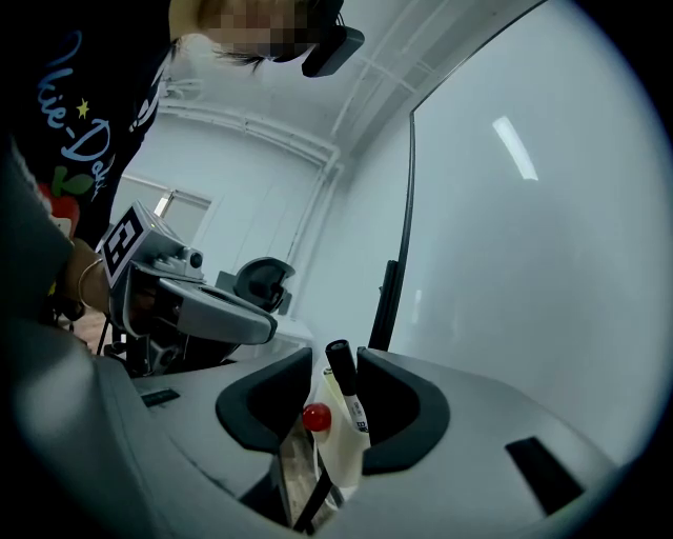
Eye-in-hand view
Q1. Distance of pixel column 465, row 246 from the lens?
A1. 16.1 centimeters

Q2. distance from camera to pixel column 421, row 275?
A2. 22.1 centimeters

Q3. At what distance from the camera does pixel column 333, row 148 appear?
A3. 170.2 centimeters

Q4. Is it pixel column 371, row 272 or pixel column 365, row 233 that's closer to the camera?
A4. pixel column 371, row 272

Q5. What's the distance from my viewpoint to pixel column 233, row 141?
A5. 157.0 centimeters

Q6. What distance is pixel column 325, row 280 from the camera at?
A6. 155.0 centimeters

